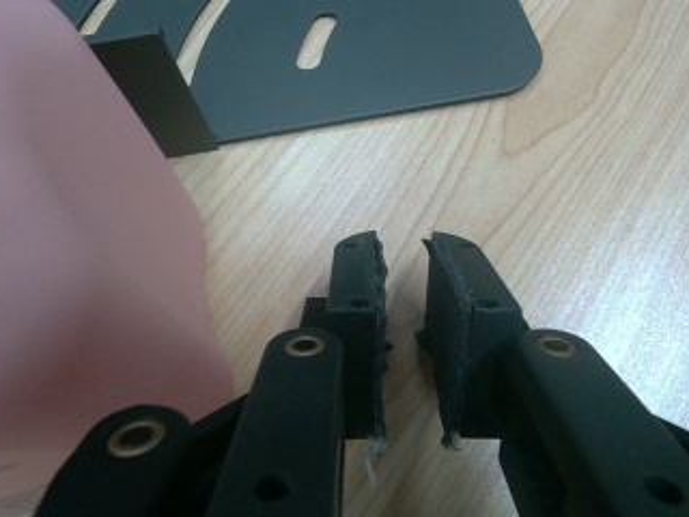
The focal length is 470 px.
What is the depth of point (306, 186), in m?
0.129
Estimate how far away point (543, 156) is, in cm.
12.8
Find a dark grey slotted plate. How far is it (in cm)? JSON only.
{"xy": [418, 52], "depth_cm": 14.5}
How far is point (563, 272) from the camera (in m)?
0.114
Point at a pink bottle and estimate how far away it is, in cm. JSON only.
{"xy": [57, 330], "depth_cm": 5.3}
